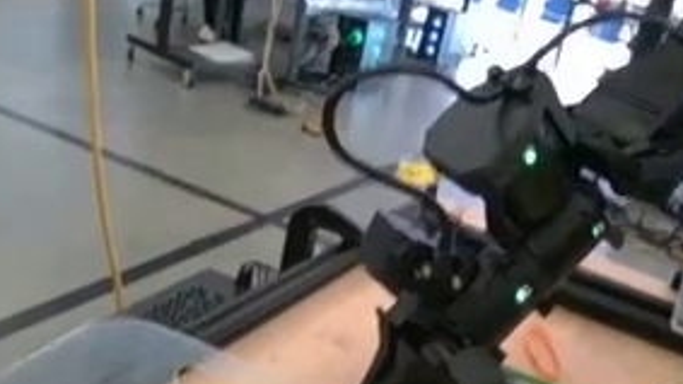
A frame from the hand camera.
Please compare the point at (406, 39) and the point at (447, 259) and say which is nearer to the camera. the point at (447, 259)
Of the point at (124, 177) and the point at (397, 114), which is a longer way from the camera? the point at (397, 114)
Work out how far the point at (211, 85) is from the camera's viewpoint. 14 ft
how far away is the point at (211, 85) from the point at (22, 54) 3 ft
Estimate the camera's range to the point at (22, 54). 13 ft
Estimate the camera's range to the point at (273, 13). 14 ft
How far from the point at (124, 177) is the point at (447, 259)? 9 ft
